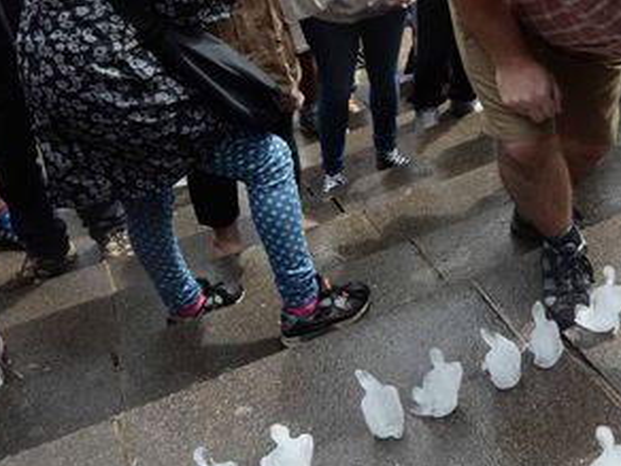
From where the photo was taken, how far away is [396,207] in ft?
13.8

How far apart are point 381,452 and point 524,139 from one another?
46.7 inches

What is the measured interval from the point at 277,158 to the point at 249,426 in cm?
90

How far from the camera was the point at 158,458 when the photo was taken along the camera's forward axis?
2.37 m

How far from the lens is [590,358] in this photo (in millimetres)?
2381

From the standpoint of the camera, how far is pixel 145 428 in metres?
2.46

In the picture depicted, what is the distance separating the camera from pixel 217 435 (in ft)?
7.89

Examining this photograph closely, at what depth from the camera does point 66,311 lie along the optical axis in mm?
3838

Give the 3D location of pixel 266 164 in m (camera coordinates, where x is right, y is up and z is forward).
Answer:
(-0.14, 0.23, 2.71)

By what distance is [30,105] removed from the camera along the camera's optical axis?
2576mm

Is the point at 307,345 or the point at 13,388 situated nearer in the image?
the point at 307,345

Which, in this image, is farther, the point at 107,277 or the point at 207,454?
the point at 107,277

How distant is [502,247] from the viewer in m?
3.49

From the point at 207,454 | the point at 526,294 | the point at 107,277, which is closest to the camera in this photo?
the point at 207,454

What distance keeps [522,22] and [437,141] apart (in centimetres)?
239

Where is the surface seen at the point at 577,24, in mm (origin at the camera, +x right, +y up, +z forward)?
(841, 655, 2434)

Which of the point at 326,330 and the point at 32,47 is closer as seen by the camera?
the point at 32,47

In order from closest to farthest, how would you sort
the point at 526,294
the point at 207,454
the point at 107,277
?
the point at 207,454, the point at 526,294, the point at 107,277

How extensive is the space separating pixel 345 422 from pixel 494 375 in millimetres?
462

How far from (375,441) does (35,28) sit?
1.57 meters

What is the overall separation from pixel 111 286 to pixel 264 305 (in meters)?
1.10

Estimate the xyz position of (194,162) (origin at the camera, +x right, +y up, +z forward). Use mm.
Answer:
(-384, 236, 2682)

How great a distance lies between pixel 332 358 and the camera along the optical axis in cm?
260
